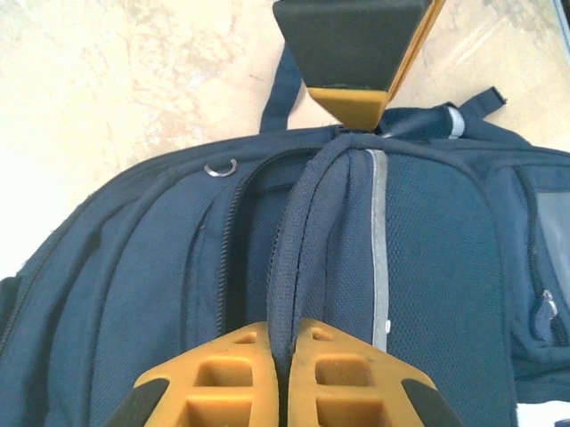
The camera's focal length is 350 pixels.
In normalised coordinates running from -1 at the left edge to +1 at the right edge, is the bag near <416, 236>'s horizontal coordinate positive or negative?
Positive.

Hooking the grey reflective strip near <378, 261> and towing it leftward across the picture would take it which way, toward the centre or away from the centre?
Toward the centre.

